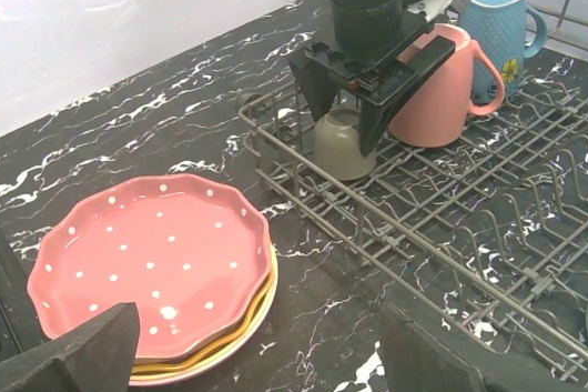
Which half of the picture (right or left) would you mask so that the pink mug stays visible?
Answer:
Left
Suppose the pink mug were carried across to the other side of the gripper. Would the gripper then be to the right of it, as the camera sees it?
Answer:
Yes
